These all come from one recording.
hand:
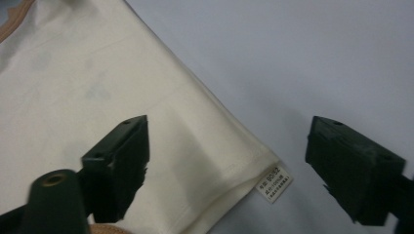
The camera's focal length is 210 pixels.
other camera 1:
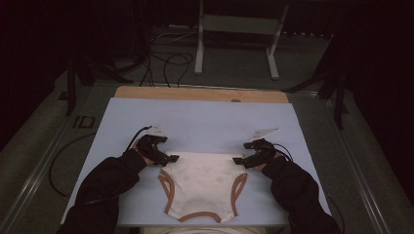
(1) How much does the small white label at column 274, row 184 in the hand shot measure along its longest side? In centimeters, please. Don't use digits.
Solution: Two centimetres.
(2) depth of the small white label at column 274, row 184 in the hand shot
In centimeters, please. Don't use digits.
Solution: Twelve centimetres.
